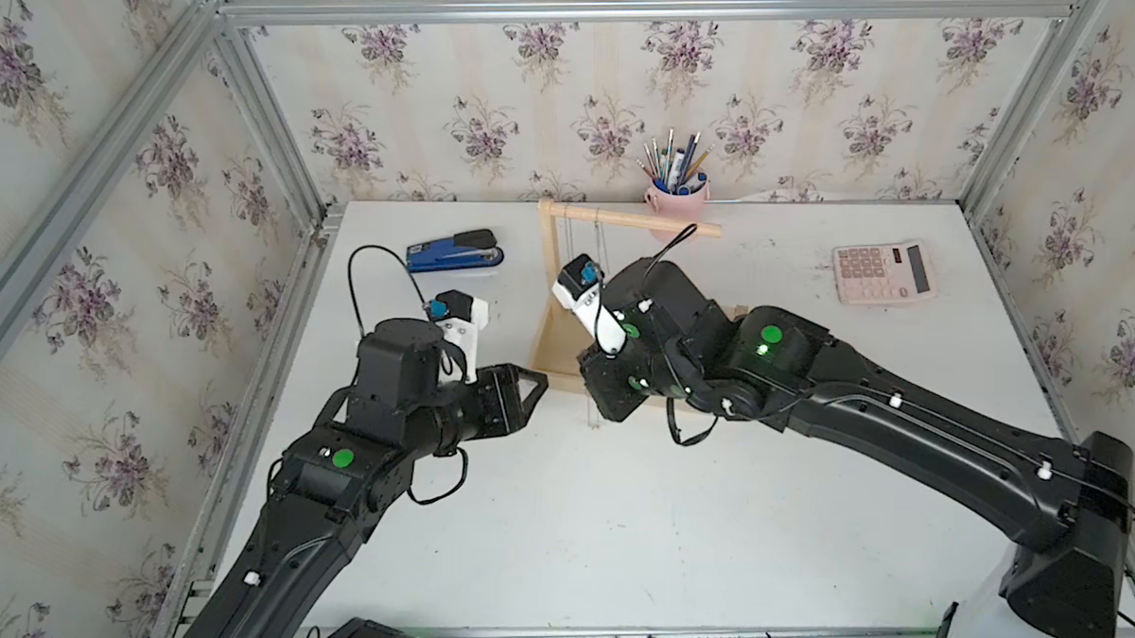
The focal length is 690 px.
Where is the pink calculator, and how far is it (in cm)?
(866, 275), 111.6 cm
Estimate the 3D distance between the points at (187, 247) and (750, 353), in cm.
80.1
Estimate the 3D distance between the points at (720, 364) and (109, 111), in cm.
74.1
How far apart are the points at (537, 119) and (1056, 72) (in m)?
0.797
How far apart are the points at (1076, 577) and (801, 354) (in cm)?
20.9
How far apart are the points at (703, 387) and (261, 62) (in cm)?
88.0
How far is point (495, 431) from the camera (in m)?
0.655
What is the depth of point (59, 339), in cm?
71.5
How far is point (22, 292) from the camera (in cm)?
61.9
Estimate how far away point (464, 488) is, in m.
0.658
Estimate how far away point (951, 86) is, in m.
1.105
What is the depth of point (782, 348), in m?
0.506
